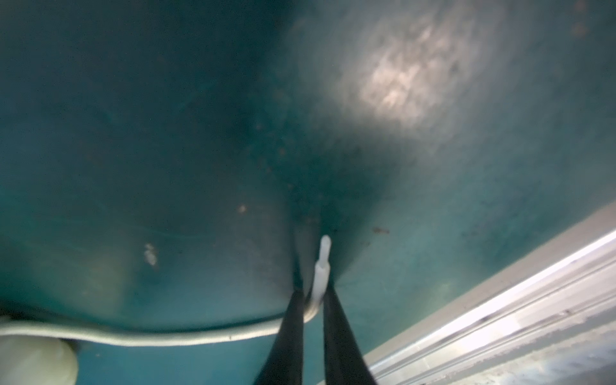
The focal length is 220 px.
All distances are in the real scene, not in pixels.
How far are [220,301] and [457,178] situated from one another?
10.6 cm

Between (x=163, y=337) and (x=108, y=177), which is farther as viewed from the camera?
(x=163, y=337)

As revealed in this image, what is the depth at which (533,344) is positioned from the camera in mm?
121

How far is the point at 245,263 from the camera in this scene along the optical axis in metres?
0.084

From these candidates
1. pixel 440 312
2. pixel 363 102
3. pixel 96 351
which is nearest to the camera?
pixel 363 102

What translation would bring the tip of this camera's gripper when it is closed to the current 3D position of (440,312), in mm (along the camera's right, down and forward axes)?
(63, 11, 9)

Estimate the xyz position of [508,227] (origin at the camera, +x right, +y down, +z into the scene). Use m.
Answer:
(0.067, 0.016, 0.073)

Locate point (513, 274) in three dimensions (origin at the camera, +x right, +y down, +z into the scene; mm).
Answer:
(82, 37, 87)

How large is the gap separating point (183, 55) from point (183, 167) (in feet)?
0.092

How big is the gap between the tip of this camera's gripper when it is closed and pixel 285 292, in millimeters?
11

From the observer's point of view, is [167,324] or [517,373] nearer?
[167,324]

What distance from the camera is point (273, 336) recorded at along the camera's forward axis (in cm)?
11.8

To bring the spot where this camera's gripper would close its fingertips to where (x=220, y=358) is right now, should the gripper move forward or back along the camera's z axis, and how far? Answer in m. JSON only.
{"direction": "forward", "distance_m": 0.041}

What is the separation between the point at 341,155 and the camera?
5.9cm

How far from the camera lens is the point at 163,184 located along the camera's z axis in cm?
6.5

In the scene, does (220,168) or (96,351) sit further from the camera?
(96,351)

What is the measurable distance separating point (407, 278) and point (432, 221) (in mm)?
31

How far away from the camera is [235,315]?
10.6 cm

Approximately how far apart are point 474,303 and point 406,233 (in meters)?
0.060

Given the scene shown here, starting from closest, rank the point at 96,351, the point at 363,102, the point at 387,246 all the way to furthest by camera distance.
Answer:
the point at 363,102
the point at 387,246
the point at 96,351

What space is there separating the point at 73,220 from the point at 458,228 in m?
0.131

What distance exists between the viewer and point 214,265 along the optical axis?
0.279ft

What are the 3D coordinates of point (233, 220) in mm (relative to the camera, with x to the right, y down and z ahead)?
(-26, 14, 72)

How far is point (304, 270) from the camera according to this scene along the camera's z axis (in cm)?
8.6

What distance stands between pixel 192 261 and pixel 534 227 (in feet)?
0.404

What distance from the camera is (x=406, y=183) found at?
6.4 centimetres

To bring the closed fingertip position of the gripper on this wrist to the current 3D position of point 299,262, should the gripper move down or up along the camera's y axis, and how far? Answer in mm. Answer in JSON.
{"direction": "up", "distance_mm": 20}
